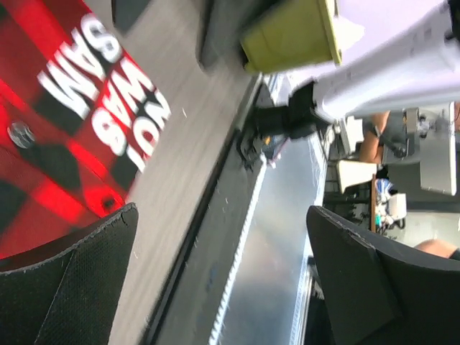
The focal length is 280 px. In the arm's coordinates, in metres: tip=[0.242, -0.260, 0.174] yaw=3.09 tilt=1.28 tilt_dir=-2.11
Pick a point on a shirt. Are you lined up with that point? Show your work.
Shirt: pixel (42, 107)
Spot straight below the gripper: (84, 208)
Error right in the image ≈ -0.036 m
Error up in the image ≈ 0.070 m
Image right, in the arm's axes = (cos(yaw), sin(yaw)) = (cos(3.09), sin(3.09)) = (-0.999, 0.052)
Image up, in the arm's axes = (-sin(yaw), cos(yaw)) = (-0.052, -0.999)
Move = error right · image right + error up · image up = -0.036 · (-0.999, 0.052) + 0.070 · (-0.052, -0.999) = (0.032, -0.072) m
Target = tip + move = (0.242, -0.260) + (0.032, -0.072) = (0.274, -0.332) m
Distance to move = √(0.032² + (-0.072)²) = 0.079 m
Lined up (within 0.02 m)? 0.079 ≥ 0.02, so no
